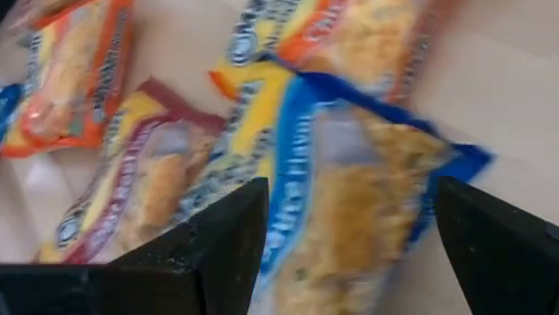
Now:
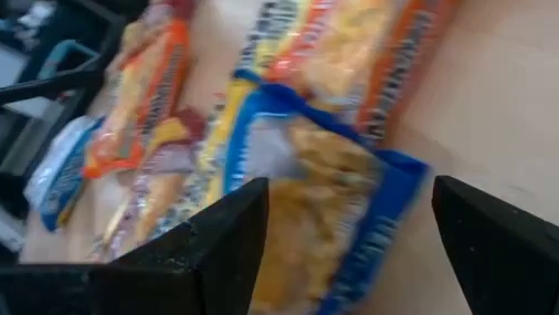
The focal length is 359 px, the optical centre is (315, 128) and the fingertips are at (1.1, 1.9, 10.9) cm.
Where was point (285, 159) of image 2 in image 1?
[358, 147]
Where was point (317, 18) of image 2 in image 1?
[332, 6]
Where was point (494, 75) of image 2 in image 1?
[490, 68]
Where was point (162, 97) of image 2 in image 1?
[112, 67]
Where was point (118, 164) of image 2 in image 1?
[63, 142]
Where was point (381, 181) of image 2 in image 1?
[445, 165]
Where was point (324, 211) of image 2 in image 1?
[395, 190]
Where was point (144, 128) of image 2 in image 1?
[95, 102]
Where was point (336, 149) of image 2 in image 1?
[413, 140]
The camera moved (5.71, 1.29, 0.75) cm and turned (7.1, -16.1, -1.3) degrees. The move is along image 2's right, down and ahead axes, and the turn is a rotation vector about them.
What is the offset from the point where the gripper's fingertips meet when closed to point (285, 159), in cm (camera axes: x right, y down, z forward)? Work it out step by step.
In image 1: (358, 147)
Lens distortion: small
Corrected for the turn = (358, 147) rotated by (-7.1, 16.1, 1.3) degrees = (468, 198)
Disparity in x = 468 - 285 = 183 px
Pixels from centre = 468 - 315 = 153 px
Depth = (focal length * move right - pixels from centre * move ahead) / disparity = (359 * 5.71 - 153 * 0.75) / 183 = (2049.89 - 114.75) / 183 = 1935.14 / 183 = 10.6 cm
Right of the camera = (x - centre x) * depth / focal length = (285 - 315) * 10.6 / 359 = -0.9 cm
Down from the camera = (y - centre y) * depth / focal length = (159 - 128) * 10.6 / 359 = 0.9 cm
Offset = (right, down, depth) - fingertips = (-0.9, 0.9, 10.6) - (1.1, 1.9, 10.9) = (-2.0, -1.0, -0.3) cm
Is that point where the fingertips would close? yes
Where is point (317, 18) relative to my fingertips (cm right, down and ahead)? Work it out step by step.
In image 1: (332, 6)
Lens distortion: small
Corrected for the turn = (332, 6) rotated by (-7.1, 16.1, 1.3) degrees = (437, 50)
Disparity in x = 437 - 317 = 120 px
Pixels from centre = 437 - 315 = 122 px
Depth = (focal length * move right - pixels from centre * move ahead) / disparity = (359 * 5.71 - 122 * 0.75) / 120 = (2049.89 - 91.5) / 120 = 1958.39 / 120 = 16.3 cm
Right of the camera = (x - centre x) * depth / focal length = (317 - 315) * 16.3 / 359 = 0.1 cm
Down from the camera = (y - centre y) * depth / focal length = (18 - 128) * 16.3 / 359 = -5.0 cm
Offset = (right, down, depth) - fingertips = (0.1, -5.0, 16.3) - (1.1, 1.9, 10.9) = (-1.0, -6.9, 5.4) cm
Is that point where the fingertips would close? no
